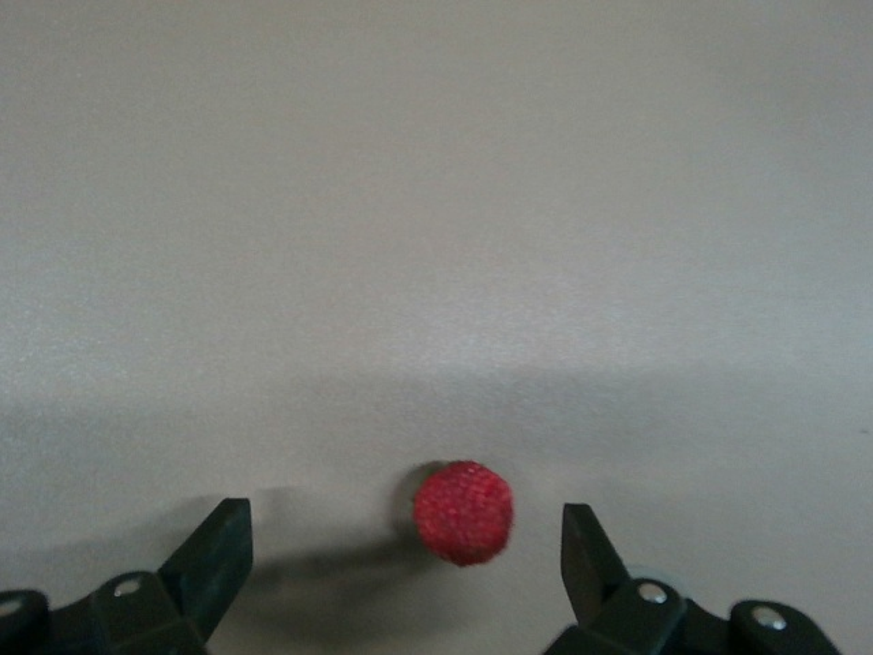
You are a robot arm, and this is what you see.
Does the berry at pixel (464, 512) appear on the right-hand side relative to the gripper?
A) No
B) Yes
B)
